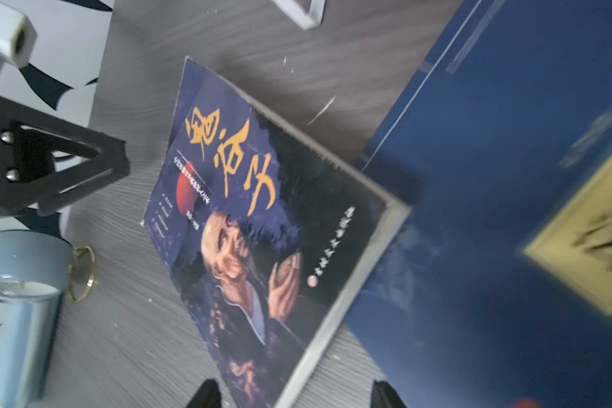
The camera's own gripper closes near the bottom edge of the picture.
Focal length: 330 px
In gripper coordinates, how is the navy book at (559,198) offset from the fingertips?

9.2 cm right, 3.9 cm up and 4.5 cm forward.

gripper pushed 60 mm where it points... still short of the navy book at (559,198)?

No.

